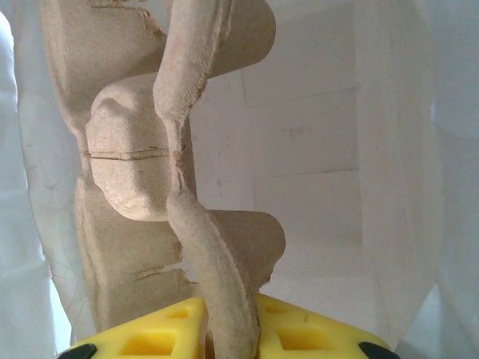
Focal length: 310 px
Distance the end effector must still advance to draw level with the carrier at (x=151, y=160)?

0.7 in.

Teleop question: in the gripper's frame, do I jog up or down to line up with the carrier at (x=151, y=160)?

Up.

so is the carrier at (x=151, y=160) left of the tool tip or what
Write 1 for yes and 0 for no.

1

